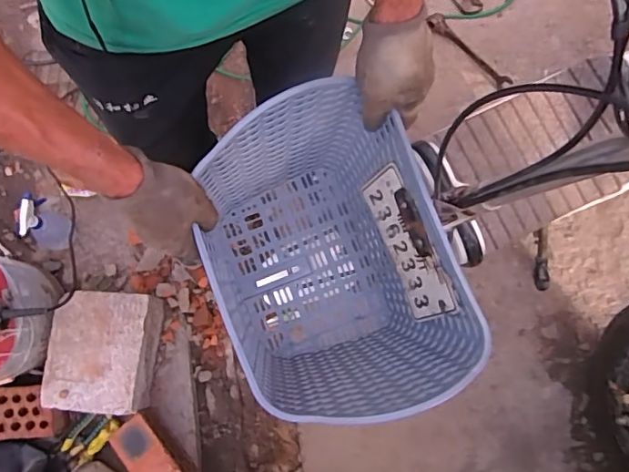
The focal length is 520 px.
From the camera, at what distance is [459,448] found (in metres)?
1.135

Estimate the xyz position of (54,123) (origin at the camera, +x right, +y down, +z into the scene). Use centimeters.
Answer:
(-21.3, -9.2, 40.9)

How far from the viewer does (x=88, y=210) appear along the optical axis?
4.205 feet

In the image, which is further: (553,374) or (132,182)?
(553,374)

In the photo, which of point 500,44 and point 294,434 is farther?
point 500,44

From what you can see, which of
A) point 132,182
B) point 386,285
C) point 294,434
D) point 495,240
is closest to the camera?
point 132,182

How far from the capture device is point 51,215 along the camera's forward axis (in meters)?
1.273

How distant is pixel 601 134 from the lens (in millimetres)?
983

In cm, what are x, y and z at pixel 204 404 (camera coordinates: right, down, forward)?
(-26.0, 39.5, 119.9)

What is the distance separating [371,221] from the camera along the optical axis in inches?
30.01

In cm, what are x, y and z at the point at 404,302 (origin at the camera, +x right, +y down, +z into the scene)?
(12.4, 9.1, 72.2)

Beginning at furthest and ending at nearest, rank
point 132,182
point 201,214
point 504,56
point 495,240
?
point 504,56 → point 495,240 → point 201,214 → point 132,182

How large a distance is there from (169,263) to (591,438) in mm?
1029

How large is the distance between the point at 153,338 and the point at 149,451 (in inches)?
9.89

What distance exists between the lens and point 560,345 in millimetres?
1218

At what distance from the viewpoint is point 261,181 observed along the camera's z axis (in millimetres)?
726

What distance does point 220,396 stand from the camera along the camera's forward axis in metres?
1.202

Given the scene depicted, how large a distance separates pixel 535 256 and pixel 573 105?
383 millimetres

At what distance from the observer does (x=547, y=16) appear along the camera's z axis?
4.550ft

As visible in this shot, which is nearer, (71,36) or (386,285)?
(71,36)

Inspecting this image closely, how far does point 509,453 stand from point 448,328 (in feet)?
2.313

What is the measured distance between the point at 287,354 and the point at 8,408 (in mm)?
754

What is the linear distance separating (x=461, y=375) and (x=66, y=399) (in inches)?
33.01
